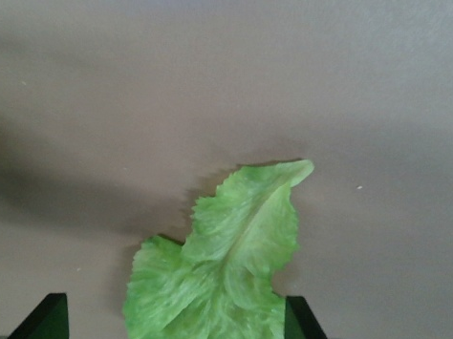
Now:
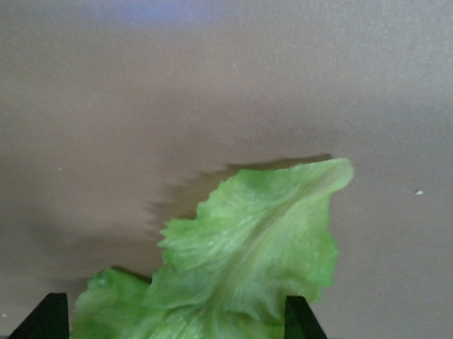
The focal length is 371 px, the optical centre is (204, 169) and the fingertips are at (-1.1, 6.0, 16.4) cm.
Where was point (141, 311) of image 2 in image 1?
[177, 264]
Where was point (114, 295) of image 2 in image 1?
[159, 252]
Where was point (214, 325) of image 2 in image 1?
[226, 276]
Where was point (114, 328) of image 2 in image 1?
[158, 274]
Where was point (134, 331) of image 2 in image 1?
[172, 276]
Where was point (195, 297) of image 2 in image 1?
[213, 255]
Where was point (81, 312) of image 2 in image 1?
[137, 264]
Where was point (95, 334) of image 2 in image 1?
[146, 278]
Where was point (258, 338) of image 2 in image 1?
[255, 287]
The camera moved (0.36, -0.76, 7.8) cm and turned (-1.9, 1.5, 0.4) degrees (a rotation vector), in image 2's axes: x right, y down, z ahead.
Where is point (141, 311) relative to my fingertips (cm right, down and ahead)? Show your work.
Match in image 1: (177, 264)
Lens distortion: small
Corrected for the turn = (177, 264) rotated by (1.9, -1.5, -0.4) degrees = (168, 251)
Disparity in y = 251 - 311 = -60 px
Pixels from centre = 251 - 169 = 82 px
Depth = (focal length · move down - pixels from centre · move ahead) / disparity = (371 · (-0.76) - 82 · 7.8) / (-60) = (-281.96 - 639.6) / (-60) = -921.56 / (-60) = 15.4 cm
Right of the camera = (x - centre x) · depth / focal length = (141 - 204) · 15.4 / 371 = -2.6 cm
Down from the camera = (y - centre y) · depth / focal length = (311 - 169) · 15.4 / 371 = 5.9 cm
From the fingertips = (right, down, depth) - fingertips = (-2.6, 5.9, 15.4) - (-1.1, 6.0, 16.4) = (-1.5, -0.1, -1.0) cm
Would closing now pinch that exact spot? yes
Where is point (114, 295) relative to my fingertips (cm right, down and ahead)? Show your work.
Match in image 1: (159, 252)
Lens distortion: small
Corrected for the turn = (159, 252) rotated by (1.9, -1.5, -0.4) degrees = (150, 240)
Disparity in y = 240 - 295 = -55 px
Pixels from centre = 240 - 169 = 71 px
Depth = (focal length · move down - pixels from centre · move ahead) / disparity = (371 · (-0.76) - 71 · 7.8) / (-55) = (-281.96 - 553.8) / (-55) = -835.76 / (-55) = 15.2 cm
Right of the camera = (x - centre x) · depth / focal length = (114 - 204) · 15.2 / 371 = -3.7 cm
Down from the camera = (y - centre y) · depth / focal length = (295 - 169) · 15.2 / 371 = 5.2 cm
From the fingertips = (right, down, depth) - fingertips = (-3.7, 5.2, 15.2) - (-1.1, 6.0, 16.4) = (-2.6, -0.8, -1.2) cm
Would closing now pinch that exact spot? maybe
